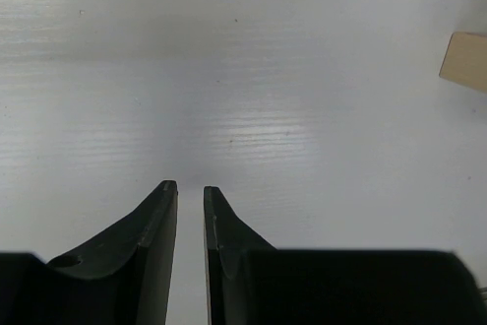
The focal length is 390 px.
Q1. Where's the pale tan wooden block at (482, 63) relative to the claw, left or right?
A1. Right

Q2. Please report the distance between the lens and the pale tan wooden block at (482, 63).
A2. 0.226 m

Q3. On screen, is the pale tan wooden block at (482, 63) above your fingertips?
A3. Yes

